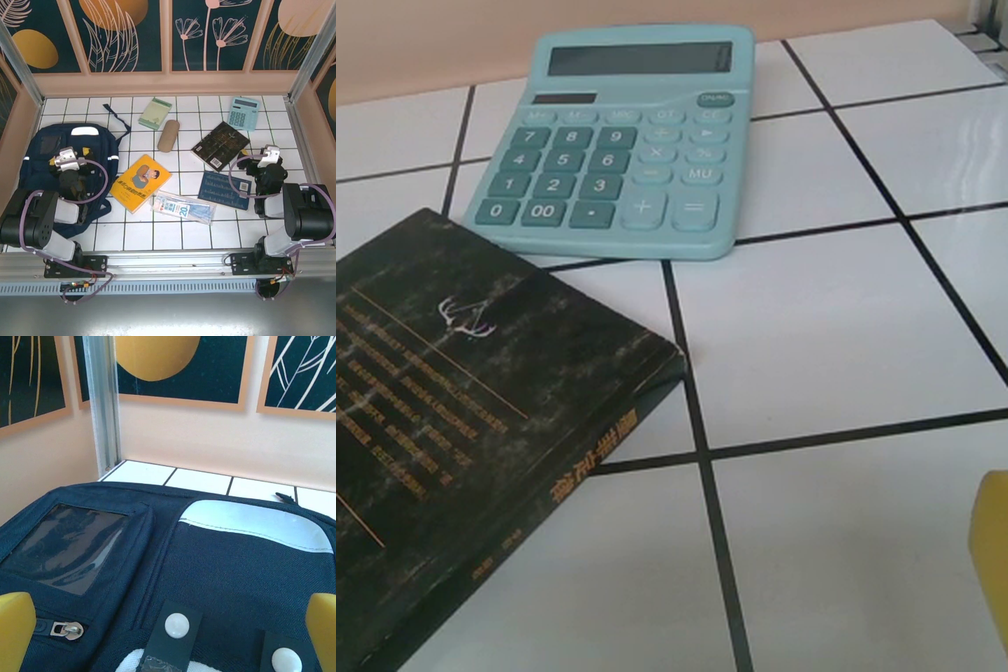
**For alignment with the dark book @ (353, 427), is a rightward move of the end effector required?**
No

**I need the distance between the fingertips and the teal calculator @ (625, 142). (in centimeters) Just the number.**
24.7

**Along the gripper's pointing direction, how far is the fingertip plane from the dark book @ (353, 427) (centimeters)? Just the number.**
10.3

